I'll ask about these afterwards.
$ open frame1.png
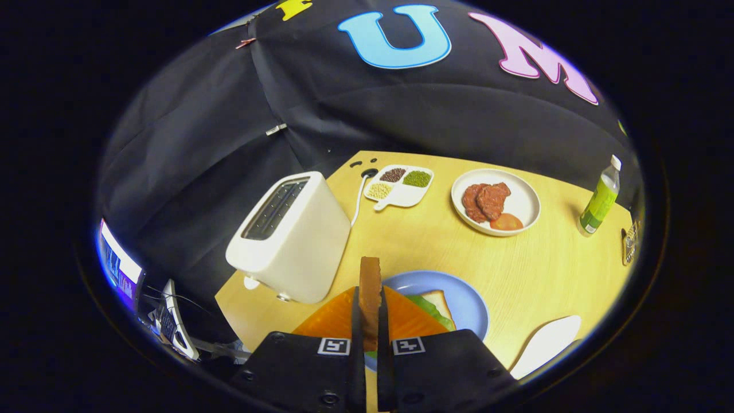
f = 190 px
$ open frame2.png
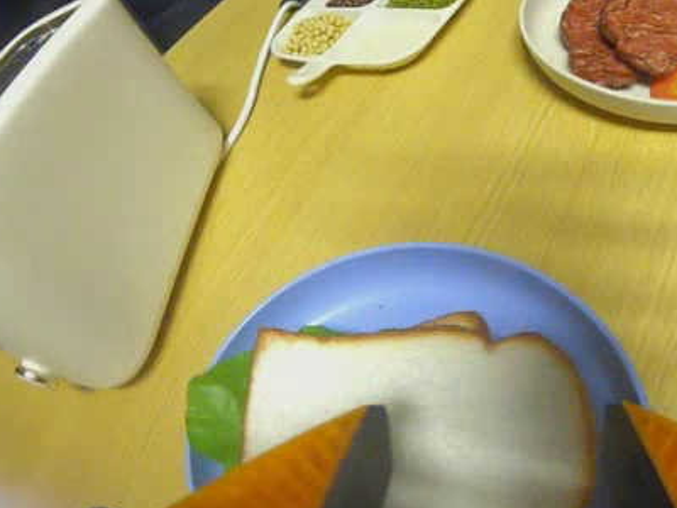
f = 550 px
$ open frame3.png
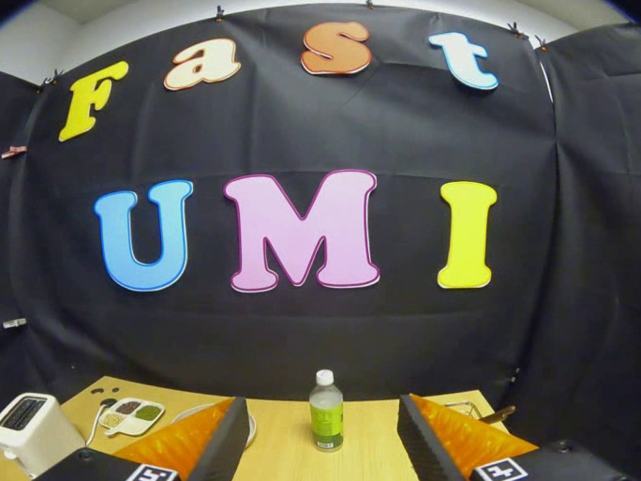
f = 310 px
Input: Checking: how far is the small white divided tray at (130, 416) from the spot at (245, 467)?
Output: ~34.6 cm
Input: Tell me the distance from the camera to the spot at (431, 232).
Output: ~68.7 cm
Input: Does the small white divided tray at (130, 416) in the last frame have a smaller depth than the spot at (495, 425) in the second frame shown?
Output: no
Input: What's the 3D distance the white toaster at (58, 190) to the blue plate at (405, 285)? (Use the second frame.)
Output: ~18.1 cm
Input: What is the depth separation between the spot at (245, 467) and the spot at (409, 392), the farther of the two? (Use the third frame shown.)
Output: ~28.3 cm
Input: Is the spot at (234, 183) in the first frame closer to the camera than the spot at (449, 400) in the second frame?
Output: no
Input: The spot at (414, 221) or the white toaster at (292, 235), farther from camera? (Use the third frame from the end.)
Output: the spot at (414, 221)
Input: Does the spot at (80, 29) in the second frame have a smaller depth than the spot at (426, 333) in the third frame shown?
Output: yes
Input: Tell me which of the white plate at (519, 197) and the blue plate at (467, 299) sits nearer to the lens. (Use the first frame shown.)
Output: the blue plate
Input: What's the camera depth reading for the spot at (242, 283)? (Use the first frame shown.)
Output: ~37.1 cm
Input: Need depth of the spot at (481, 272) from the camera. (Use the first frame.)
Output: ~25.1 cm
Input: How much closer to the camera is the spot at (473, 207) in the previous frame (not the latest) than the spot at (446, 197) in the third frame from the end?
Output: 12.0 cm
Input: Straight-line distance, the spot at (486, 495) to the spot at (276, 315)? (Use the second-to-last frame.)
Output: ~12.9 cm
